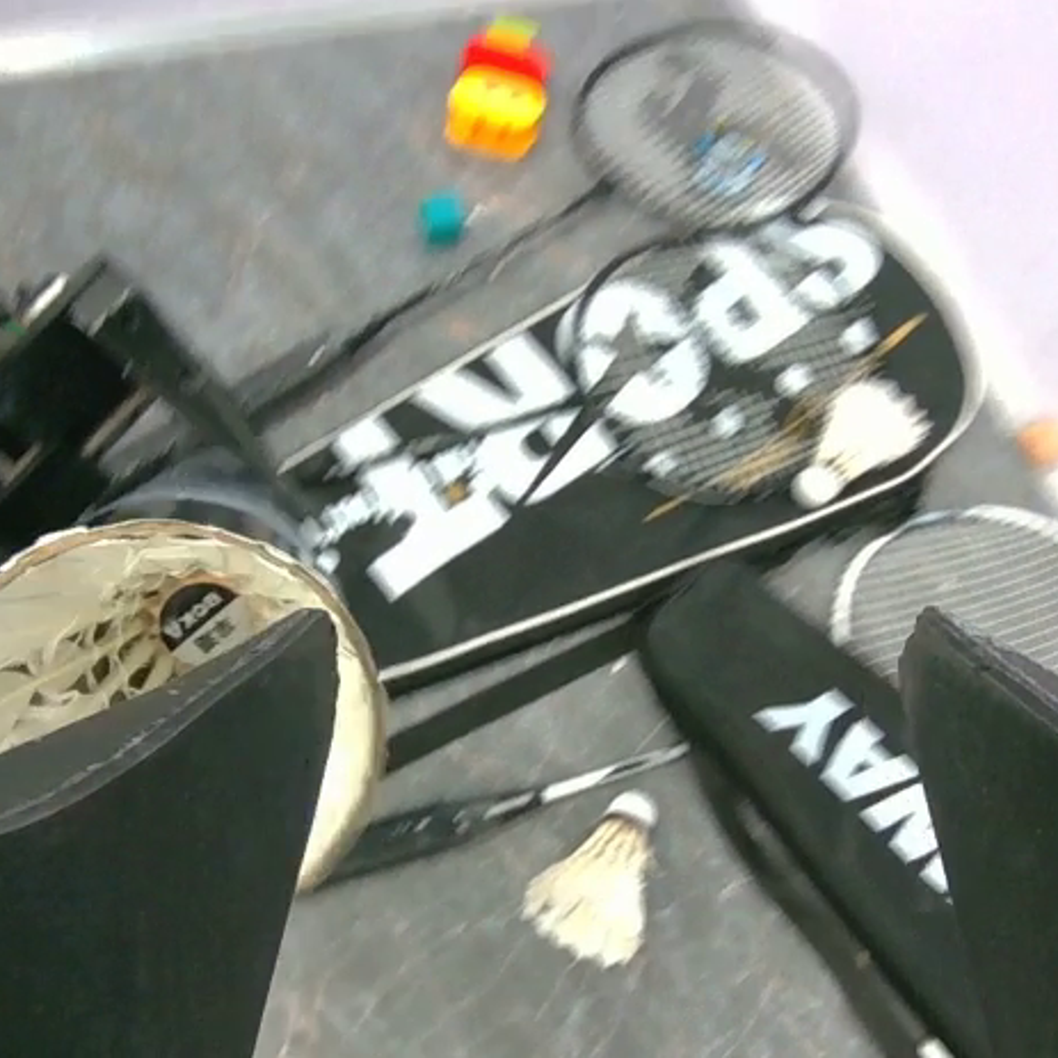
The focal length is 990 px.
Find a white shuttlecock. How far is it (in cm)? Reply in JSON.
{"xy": [588, 892], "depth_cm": 49.7}
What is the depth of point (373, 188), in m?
0.681
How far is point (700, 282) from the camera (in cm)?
70.9
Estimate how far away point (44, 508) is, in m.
0.355
